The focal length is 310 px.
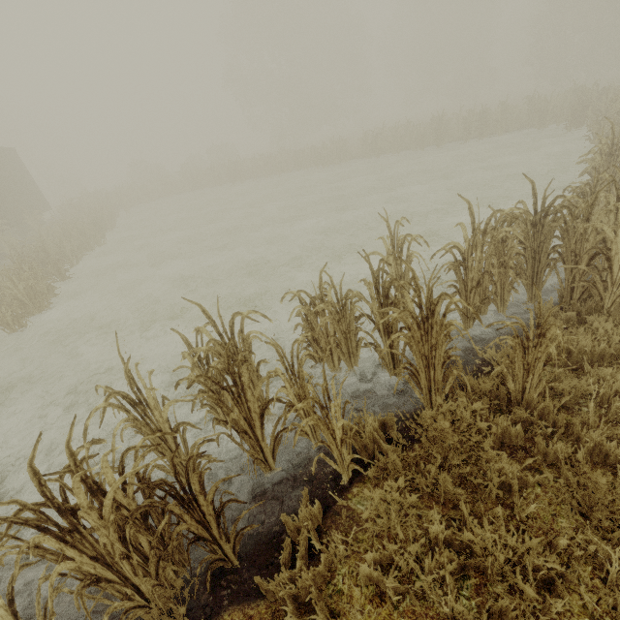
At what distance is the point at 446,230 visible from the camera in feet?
30.9

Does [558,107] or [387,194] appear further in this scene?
[558,107]

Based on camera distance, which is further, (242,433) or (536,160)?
(536,160)

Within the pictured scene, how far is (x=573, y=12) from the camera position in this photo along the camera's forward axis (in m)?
28.2

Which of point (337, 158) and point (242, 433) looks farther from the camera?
point (337, 158)

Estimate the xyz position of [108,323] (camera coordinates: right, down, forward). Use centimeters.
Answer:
(-576, 37, 884)

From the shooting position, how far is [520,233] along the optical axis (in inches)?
180

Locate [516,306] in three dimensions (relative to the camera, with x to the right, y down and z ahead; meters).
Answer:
(3.46, -0.06, 5.18)

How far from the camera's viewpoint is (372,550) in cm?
268

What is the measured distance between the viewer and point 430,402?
3.56m

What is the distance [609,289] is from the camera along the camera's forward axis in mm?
4133

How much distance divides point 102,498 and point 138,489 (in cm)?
22

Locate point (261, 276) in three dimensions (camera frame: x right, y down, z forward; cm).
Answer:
(-150, -102, 949)

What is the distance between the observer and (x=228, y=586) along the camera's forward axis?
2.69 metres

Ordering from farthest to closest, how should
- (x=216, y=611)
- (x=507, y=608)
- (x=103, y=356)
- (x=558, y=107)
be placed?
(x=558, y=107), (x=103, y=356), (x=216, y=611), (x=507, y=608)

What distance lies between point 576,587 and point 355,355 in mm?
2969

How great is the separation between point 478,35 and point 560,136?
31804 millimetres

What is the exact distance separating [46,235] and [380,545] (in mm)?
16961

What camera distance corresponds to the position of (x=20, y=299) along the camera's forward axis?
921cm

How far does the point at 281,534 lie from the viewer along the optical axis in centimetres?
296

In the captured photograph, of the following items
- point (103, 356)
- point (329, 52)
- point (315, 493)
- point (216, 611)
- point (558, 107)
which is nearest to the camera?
point (216, 611)

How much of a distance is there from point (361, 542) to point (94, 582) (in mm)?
2043
